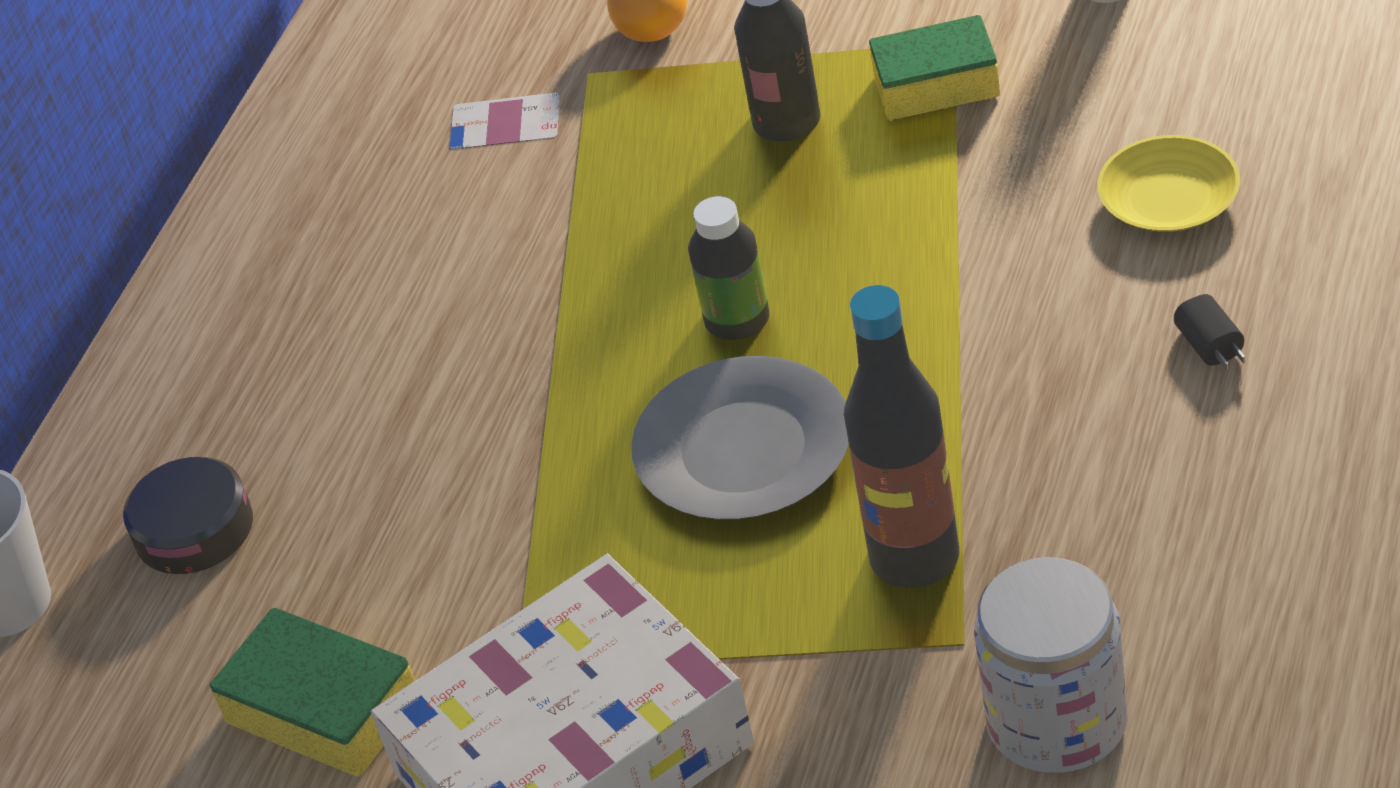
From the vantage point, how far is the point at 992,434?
1958mm

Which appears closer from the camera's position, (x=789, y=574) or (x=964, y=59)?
(x=789, y=574)

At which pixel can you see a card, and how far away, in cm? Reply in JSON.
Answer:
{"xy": [505, 120], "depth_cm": 227.1}

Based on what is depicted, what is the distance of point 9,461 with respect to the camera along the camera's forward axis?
232.0 centimetres

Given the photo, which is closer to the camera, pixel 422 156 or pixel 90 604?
pixel 90 604

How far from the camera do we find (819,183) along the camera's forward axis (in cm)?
216.0

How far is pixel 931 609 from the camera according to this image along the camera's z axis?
1.857m

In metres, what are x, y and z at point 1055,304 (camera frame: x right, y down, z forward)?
(0.251, -0.063, 2.035)

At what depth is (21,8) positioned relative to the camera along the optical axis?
226.1cm

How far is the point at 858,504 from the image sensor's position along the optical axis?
1930 mm

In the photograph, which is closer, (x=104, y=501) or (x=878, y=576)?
(x=878, y=576)

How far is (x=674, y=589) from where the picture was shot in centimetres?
190.3

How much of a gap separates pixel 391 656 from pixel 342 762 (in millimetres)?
74

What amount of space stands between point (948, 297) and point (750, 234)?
6.00 inches

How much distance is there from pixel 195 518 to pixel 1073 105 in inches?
28.65

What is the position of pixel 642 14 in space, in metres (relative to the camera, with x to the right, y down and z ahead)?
(-0.045, -0.299, 2.272)

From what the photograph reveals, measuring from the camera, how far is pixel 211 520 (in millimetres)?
1967

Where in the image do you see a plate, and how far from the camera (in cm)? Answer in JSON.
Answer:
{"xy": [740, 437], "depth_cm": 198.4}

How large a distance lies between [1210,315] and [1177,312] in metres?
0.025
